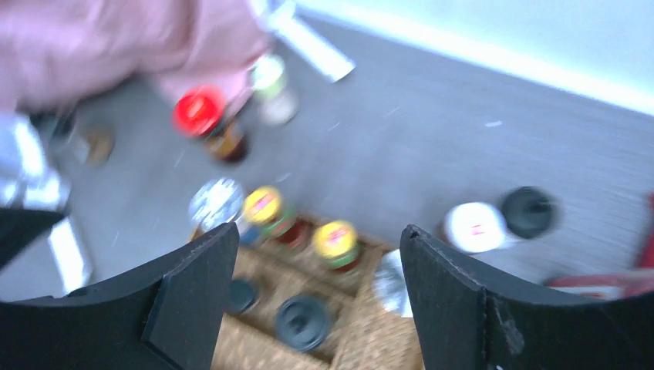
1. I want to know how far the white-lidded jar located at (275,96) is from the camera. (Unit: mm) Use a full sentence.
In this image, the depth of the white-lidded jar located at (275,96) is roughly 512 mm.
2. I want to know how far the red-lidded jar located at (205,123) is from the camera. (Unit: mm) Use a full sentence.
In this image, the depth of the red-lidded jar located at (205,123) is roughly 435 mm.
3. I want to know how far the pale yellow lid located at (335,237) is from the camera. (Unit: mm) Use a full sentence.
In this image, the depth of the pale yellow lid located at (335,237) is roughly 319 mm.
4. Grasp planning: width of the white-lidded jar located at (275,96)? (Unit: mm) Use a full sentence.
The width of the white-lidded jar located at (275,96) is 57 mm.
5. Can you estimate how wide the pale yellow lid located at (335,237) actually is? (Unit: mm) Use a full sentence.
A grasp on the pale yellow lid located at (335,237) requires a jaw opening of about 43 mm.
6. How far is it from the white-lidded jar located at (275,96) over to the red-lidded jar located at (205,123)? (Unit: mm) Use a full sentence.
The white-lidded jar located at (275,96) and the red-lidded jar located at (205,123) sit about 125 mm from each other.
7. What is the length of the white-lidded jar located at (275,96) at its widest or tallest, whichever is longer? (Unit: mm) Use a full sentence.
A ruler laid along the white-lidded jar located at (275,96) would read about 115 mm.
